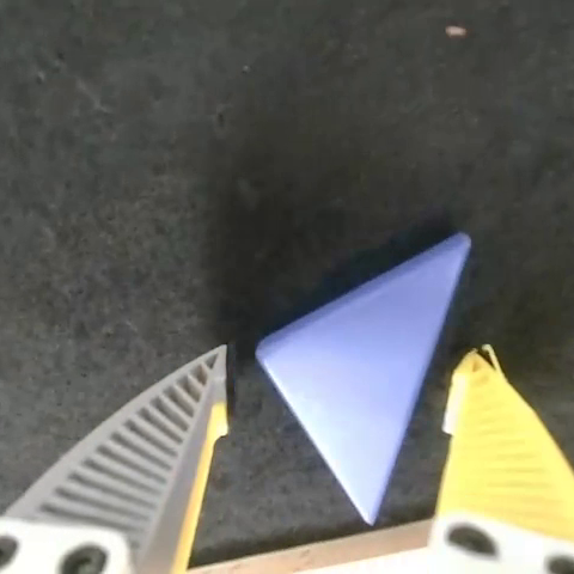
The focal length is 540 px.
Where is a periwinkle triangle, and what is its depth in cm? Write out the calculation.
Location: (371, 360)
Opposite edges: (267, 326), (424, 381)
Apparent span = √((424 - 267)² + (381 - 326)²) = 166 px
Real span ≈ 3.7 cm
Depth = focal length × real span / apparent span = 540 × 3.7 / 166 = 12.0 cm
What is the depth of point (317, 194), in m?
0.111
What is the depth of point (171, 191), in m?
0.114
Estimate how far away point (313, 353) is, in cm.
12.1
